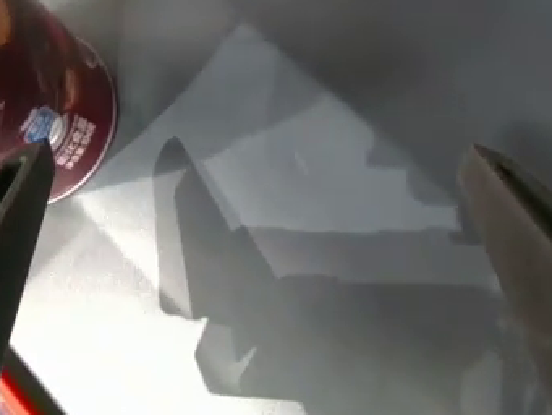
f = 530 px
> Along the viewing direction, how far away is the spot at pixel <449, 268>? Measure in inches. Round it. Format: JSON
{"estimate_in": 7}
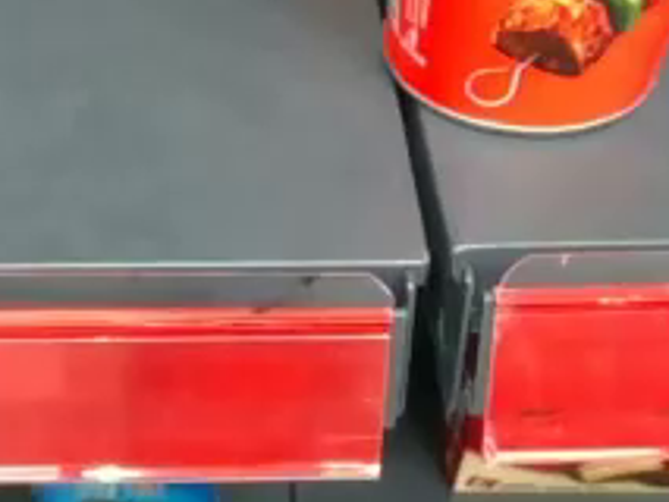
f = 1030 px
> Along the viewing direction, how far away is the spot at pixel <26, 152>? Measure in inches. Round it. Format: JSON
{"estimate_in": 9}
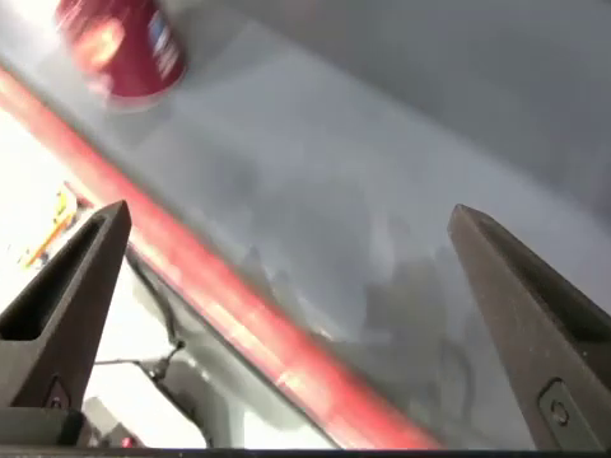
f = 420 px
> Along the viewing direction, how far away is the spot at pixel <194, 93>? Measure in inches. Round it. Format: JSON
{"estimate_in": 11}
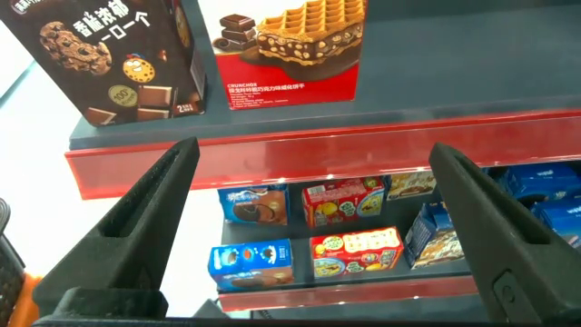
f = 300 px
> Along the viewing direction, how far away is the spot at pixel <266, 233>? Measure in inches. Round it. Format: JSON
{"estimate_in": 23}
